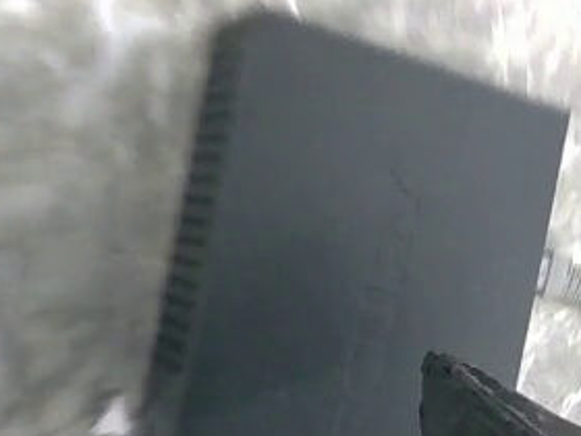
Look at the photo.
Prompt: Does pixel 283,306 lie farther from the camera than pixel 509,426?
Response: Yes.

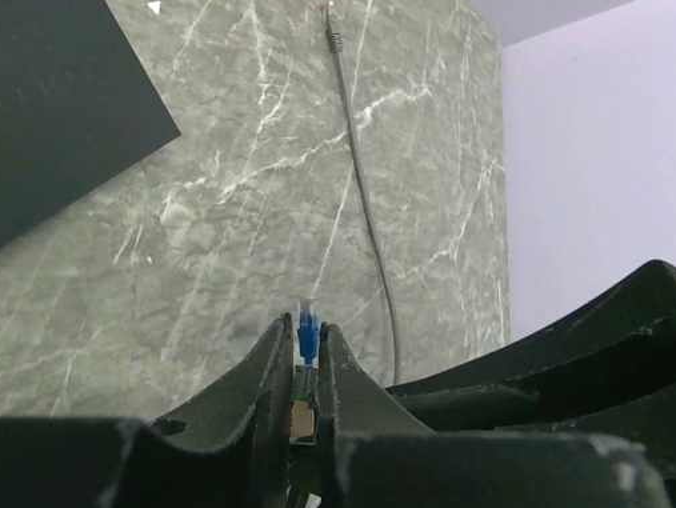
Prompt: Does pixel 116,8 lie farther from the camera than pixel 614,110?
Response: No.

